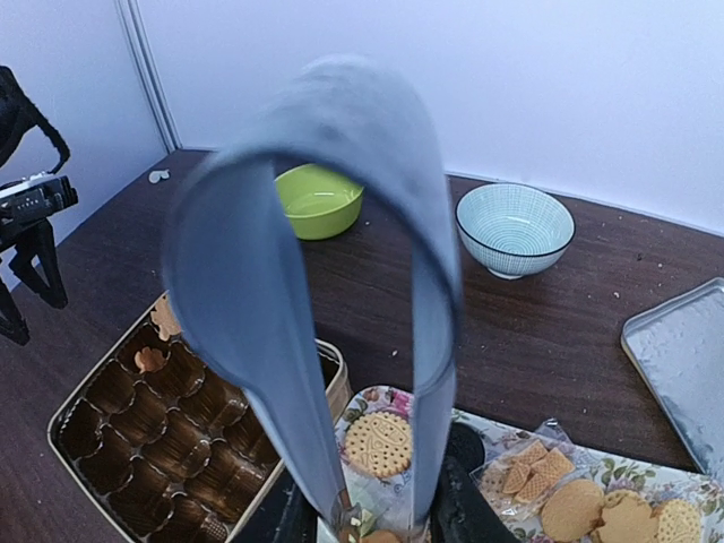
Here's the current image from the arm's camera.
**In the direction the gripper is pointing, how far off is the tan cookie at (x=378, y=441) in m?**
0.111

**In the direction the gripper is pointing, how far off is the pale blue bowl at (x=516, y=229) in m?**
0.289

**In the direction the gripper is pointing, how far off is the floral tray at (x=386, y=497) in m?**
0.075

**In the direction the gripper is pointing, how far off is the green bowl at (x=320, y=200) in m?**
0.387

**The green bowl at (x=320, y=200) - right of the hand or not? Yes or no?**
no

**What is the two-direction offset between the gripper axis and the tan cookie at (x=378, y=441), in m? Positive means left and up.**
[-0.005, -0.115]

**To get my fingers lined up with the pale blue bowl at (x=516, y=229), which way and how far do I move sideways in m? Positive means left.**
-0.147

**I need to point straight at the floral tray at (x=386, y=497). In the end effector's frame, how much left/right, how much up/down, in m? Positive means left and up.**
[-0.010, -0.129]

